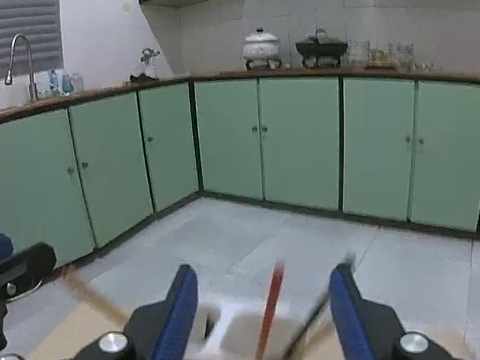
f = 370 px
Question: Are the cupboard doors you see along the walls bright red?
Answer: No, they're pale green.

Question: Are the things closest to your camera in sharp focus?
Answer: No, they're blurry.

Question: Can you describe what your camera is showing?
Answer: I see a kitchen with pale green cabinets under a brown countertop holding pots and glassware, a light tiled floor, and blue gripper fingers with blurry stick-like objects up close.

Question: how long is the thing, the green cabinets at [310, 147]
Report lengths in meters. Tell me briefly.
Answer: 0.69 m.

